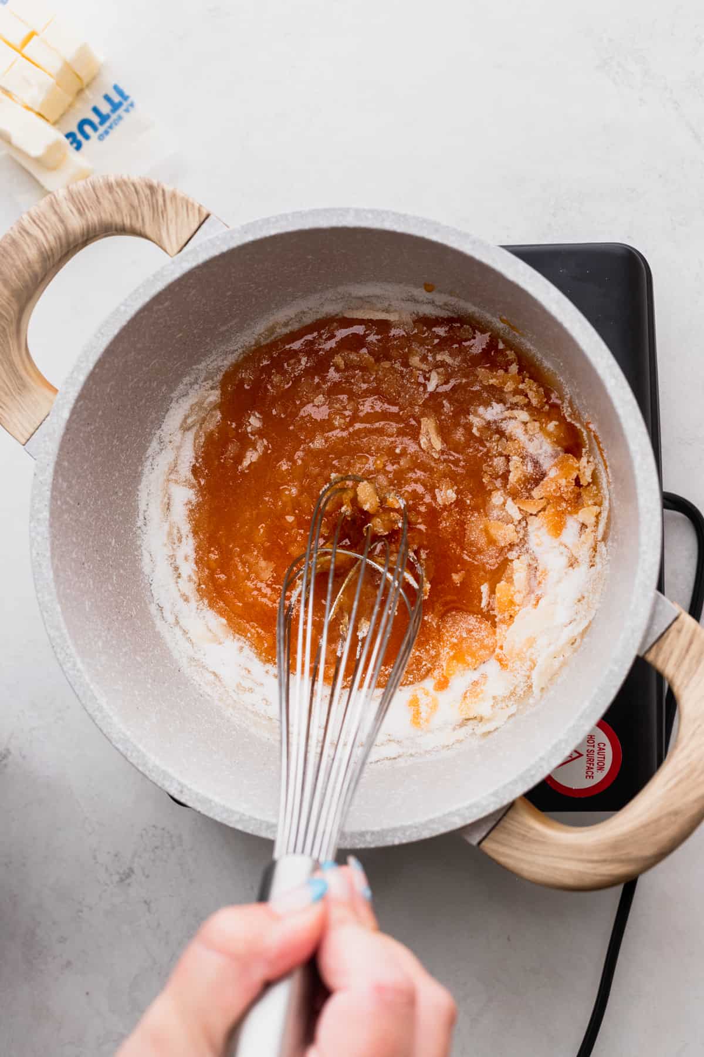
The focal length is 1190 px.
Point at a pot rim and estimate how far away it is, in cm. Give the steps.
Pixel: (636, 462)
Opposite edges: (35, 504), (657, 525)
Apparent size = sqrt((657 - 35)^2 + (525 - 504)^2) = 622 px
Real size: about 20.4 cm
Distance = focal length * real size / apparent size = 1190 * 20.4 / 622 = 39.0 cm
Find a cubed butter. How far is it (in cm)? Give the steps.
Pixel: (72, 49)
Opposite edges: (48, 23), (95, 74)
Apparent size = sqrt((95 - 48)^2 + (74 - 23)^2) = 69 px
Real size: about 2.9 cm
Distance = focal length * real size / apparent size = 1190 * 2.9 / 69 = 50.0 cm
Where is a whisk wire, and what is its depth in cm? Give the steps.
Pixel: (325, 681)
Opposite edges: (306, 852), (360, 478)
Apparent size = sqrt((360 - 306)^2 + (852 - 478)^2) = 378 px
Real size: about 14.3 cm
Distance = focal length * real size / apparent size = 1190 * 14.3 / 378 = 45.0 cm
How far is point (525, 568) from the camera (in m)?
0.474
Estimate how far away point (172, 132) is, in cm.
51.4
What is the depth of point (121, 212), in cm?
41.1
